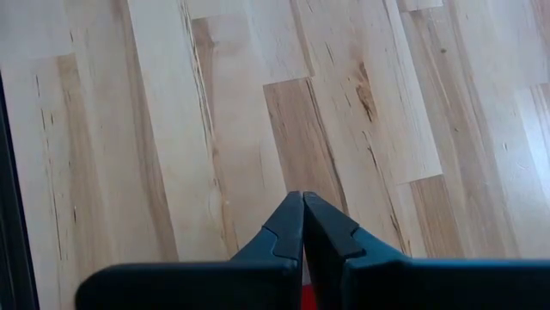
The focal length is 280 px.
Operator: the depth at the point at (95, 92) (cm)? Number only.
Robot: 20.6
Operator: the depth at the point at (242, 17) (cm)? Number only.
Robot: 22.4
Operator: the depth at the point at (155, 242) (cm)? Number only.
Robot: 20.1
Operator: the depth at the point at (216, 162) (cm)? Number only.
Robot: 21.1
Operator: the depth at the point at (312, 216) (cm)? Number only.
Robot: 8.3
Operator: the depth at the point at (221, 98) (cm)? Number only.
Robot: 21.6
